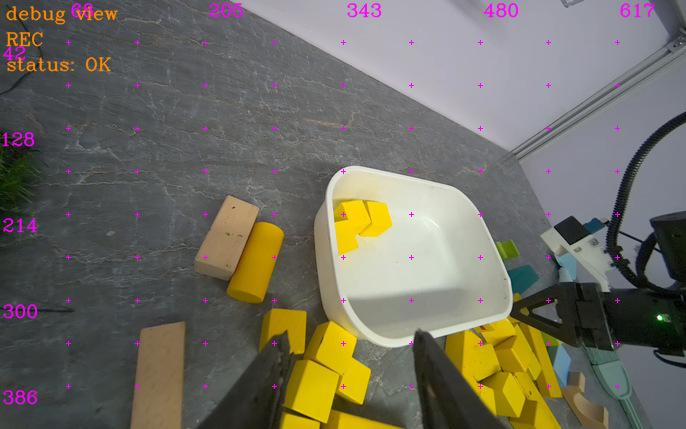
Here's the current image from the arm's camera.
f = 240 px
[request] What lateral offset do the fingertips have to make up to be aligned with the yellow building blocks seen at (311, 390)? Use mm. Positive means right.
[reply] -25
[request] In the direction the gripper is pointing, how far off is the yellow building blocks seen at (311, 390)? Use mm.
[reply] 40
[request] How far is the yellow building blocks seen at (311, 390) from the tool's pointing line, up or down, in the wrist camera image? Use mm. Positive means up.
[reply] -103
